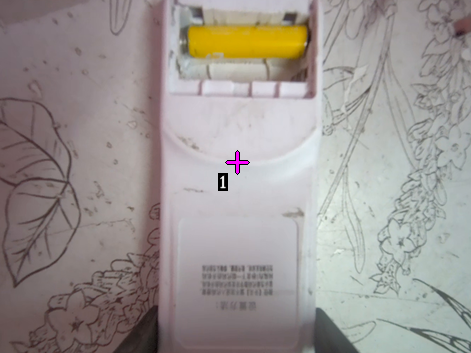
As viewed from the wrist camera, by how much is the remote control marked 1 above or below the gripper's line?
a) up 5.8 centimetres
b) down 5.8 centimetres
a) up 5.8 centimetres
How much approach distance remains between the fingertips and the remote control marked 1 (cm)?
1.4 centimetres.
